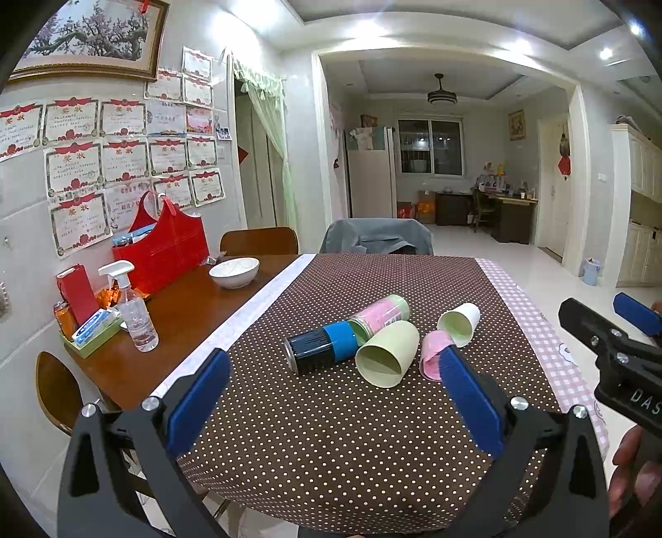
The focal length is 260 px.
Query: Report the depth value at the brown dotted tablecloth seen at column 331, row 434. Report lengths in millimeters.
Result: 284 millimeters.
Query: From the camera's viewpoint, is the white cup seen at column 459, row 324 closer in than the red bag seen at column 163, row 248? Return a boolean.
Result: True
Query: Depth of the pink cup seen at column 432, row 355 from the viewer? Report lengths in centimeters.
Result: 34.7 centimeters.
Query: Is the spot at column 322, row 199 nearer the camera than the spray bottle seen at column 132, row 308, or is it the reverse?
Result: The spray bottle seen at column 132, row 308.
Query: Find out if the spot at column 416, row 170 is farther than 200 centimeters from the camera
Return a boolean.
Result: True
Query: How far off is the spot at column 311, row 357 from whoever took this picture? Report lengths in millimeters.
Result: 373 millimeters.
